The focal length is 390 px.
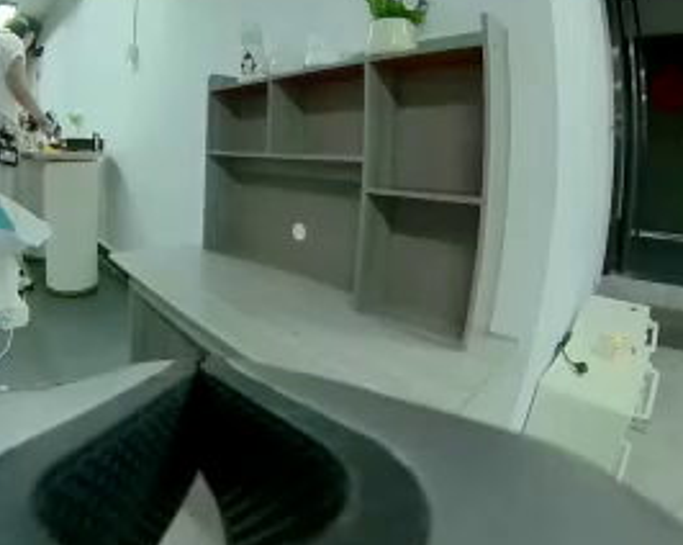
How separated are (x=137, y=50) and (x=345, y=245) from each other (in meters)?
1.60

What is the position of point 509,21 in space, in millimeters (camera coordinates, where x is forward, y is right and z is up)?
(704, 377, 472)

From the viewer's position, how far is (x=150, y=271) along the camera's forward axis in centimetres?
100.2

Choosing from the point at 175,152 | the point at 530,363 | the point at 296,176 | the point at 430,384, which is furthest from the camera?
the point at 175,152

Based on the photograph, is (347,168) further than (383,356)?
Yes

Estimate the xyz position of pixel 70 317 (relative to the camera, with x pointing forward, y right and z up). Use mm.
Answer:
(1486, -1173, -269)

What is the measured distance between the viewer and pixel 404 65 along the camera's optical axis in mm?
794

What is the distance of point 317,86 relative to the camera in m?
1.02

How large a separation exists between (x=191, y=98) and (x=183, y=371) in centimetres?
158.7

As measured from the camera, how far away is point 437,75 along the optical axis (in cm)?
82.2

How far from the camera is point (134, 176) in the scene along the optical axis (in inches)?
71.29

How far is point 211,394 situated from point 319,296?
89.7 cm

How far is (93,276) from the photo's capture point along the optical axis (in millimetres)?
1837

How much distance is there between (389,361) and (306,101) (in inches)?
28.98

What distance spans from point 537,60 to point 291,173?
0.71 metres

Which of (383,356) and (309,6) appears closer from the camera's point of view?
(383,356)

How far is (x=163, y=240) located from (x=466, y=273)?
4.528ft

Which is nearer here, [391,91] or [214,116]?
[391,91]

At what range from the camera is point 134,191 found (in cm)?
183.4

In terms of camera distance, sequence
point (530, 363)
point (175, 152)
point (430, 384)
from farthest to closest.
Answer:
point (175, 152), point (530, 363), point (430, 384)

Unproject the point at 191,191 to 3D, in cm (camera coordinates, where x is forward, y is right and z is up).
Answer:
(150.1, -61.2, 32.2)

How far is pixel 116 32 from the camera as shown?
5.688ft

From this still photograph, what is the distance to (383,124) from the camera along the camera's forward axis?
86.2 centimetres
